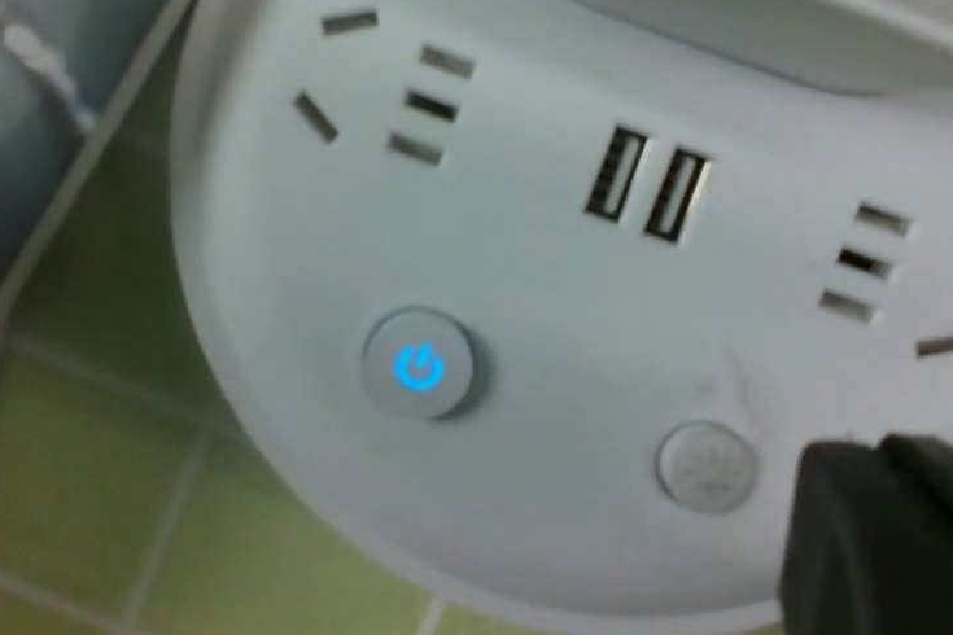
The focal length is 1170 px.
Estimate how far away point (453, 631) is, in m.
0.218
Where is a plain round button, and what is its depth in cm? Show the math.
Location: (708, 468)
Edges: (661, 447), (752, 488)
Span in the image = √((752 - 661)² + (488 - 447)²) = 100 px
Real span ≈ 1.6 cm
Depth = focal length · real span / span in the image = 1170 · 1.6 / 100 = 18.7 cm
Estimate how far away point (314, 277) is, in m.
0.187
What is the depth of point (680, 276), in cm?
18.5
